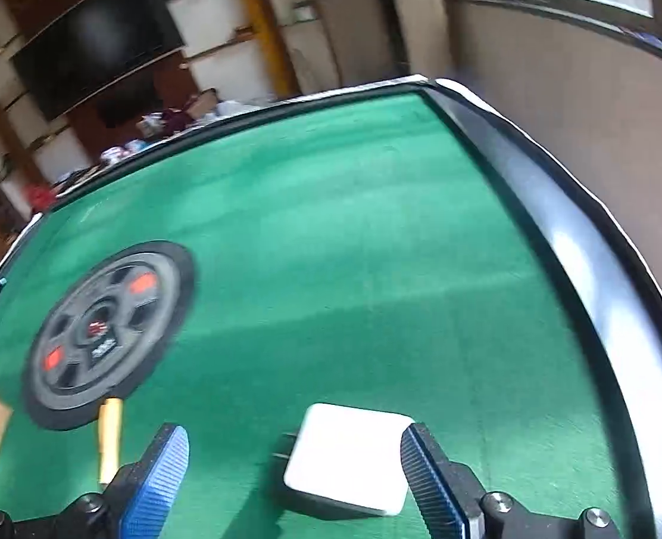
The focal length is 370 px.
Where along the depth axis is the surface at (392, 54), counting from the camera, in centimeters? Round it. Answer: 174 centimeters
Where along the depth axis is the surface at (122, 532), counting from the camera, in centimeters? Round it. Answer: 5 centimeters
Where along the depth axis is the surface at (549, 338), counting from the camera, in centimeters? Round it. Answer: 19 centimeters
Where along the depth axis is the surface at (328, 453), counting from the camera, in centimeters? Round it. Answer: 15 centimeters
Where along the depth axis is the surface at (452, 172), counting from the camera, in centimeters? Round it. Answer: 34 centimeters
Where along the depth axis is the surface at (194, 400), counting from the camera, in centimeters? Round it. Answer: 21 centimeters
